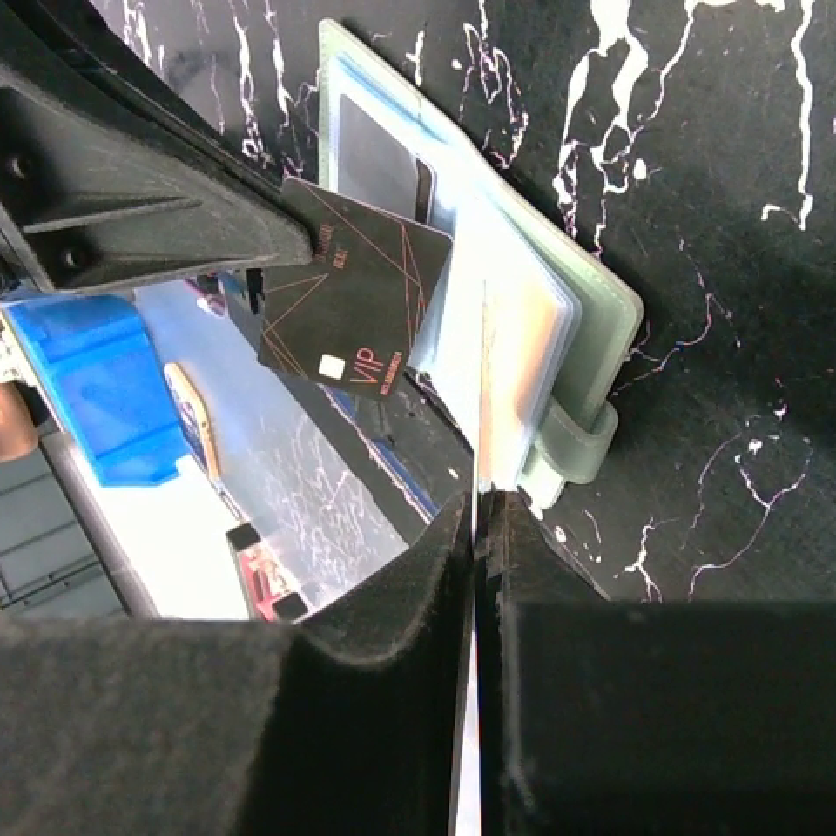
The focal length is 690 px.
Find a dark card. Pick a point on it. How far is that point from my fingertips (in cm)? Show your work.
Where the fingertips would meet: at (481, 501), depth ≈ 14.9 cm
Dark card: at (345, 314), depth ≈ 24.0 cm
Ahead = object depth − fingertip depth = 24.0 − 14.9 = 9.1 cm
Right of the fingertips ≈ -5.2 cm
Down from the fingertips ≈ -5.5 cm
Straight-line distance = √(ahead² + right² + down²) = √(9.1² + (-5.2)² + (-5.5)²) = 11.8 cm
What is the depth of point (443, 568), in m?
0.098
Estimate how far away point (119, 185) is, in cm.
19.6
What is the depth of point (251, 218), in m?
0.205
